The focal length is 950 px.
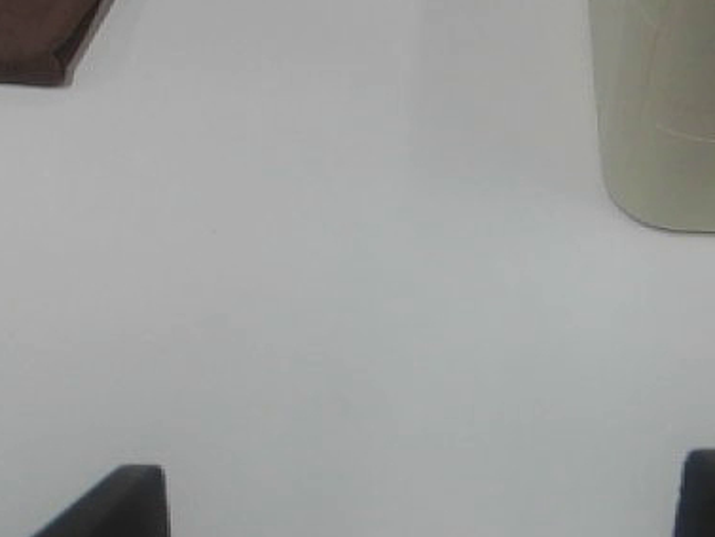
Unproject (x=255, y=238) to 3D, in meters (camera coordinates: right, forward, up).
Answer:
(-0.044, 0.412, 0.013)

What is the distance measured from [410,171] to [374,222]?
34mm

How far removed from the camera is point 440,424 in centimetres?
35.3

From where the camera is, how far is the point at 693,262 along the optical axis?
0.389 metres

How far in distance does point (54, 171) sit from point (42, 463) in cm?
14.6

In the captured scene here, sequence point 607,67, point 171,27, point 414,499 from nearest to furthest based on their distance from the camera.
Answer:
point 414,499
point 607,67
point 171,27

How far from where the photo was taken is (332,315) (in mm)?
385

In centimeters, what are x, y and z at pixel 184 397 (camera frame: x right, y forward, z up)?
(-6.6, 36.8, -4.9)

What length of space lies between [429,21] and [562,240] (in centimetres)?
15.4

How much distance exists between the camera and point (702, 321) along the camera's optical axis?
37.1 cm

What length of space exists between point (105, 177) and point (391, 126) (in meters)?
0.133

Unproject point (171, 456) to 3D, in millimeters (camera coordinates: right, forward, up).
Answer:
(-68, 353, -69)

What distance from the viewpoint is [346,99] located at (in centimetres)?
45.9

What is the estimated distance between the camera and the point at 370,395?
36.3 cm

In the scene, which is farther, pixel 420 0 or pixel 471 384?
pixel 420 0

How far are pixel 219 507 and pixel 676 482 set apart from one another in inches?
6.41

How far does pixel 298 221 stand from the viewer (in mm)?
416

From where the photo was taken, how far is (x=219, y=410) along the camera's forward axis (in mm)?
363

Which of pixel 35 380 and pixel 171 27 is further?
pixel 171 27

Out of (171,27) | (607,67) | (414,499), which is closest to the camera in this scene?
(414,499)

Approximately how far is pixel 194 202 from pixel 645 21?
0.207 m

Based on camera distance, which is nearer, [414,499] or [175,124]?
[414,499]

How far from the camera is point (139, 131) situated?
0.455 m
